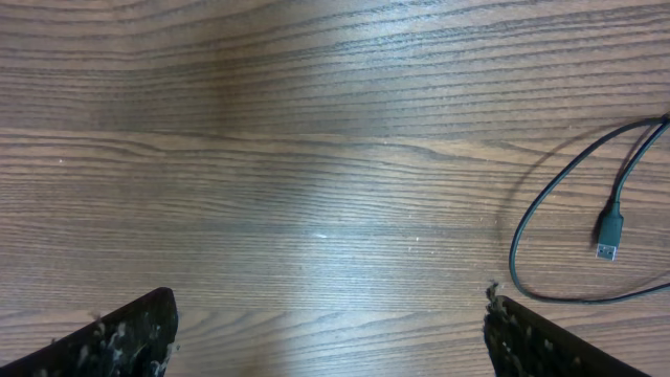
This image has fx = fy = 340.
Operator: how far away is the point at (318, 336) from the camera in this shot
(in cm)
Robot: 32.2
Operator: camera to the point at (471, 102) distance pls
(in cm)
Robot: 23.8
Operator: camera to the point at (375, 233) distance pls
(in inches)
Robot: 10.9
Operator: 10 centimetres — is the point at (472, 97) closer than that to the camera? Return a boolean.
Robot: false
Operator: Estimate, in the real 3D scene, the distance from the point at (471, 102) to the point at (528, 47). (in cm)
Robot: 4.9
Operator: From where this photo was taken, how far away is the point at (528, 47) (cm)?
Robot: 22.4
